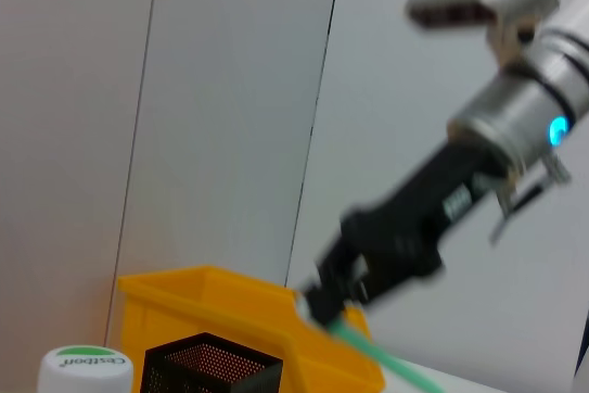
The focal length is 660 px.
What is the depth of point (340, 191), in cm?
96.5
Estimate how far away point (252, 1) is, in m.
0.746
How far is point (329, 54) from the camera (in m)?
0.964
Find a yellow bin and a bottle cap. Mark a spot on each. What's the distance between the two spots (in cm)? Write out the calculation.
Yellow bin: at (330, 390), depth ≈ 61.2 cm
Bottle cap: at (85, 381), depth ≈ 22.0 cm
Difference across the image ≈ 17.0 cm
Depth difference = 61.2 − 22.0 = 39.2 cm
Distance = √(difference across the image² + depth difference²) = √(17.0² + 39.2²) = 42.7 cm
